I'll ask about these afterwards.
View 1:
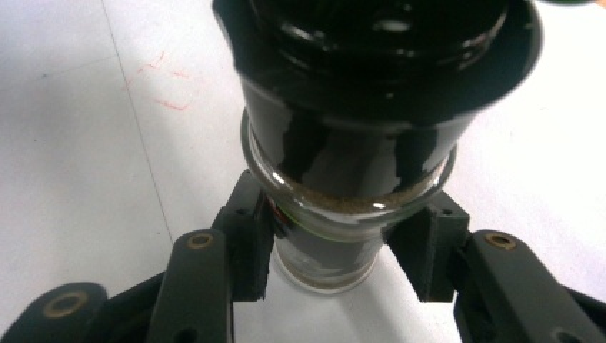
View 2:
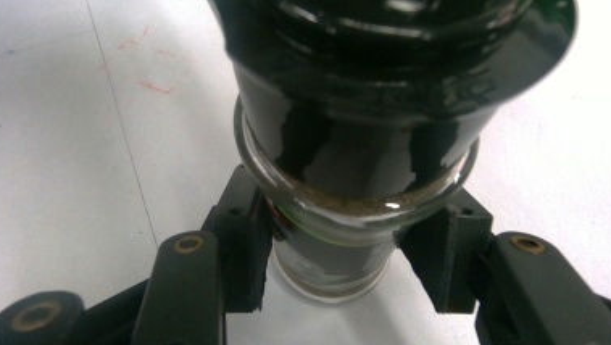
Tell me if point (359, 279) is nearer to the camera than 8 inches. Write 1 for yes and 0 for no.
1
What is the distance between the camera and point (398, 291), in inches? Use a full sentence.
The range from the camera to point (398, 291) is 4.7 inches.
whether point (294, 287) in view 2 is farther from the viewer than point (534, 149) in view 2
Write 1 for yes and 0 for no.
0
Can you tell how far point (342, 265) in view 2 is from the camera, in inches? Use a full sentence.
Point (342, 265) in view 2 has a depth from the camera of 3.1 inches.
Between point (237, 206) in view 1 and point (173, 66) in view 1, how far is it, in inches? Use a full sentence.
Going straight from point (173, 66) in view 1 to point (237, 206) in view 1 covers 5.6 inches.
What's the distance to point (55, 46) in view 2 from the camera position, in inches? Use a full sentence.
The depth of point (55, 46) in view 2 is 7.1 inches.
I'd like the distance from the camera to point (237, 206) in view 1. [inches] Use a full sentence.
Judging by eye, point (237, 206) in view 1 is 3.0 inches from the camera.
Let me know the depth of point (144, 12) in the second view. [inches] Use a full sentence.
Judging by eye, point (144, 12) in the second view is 7.6 inches from the camera.
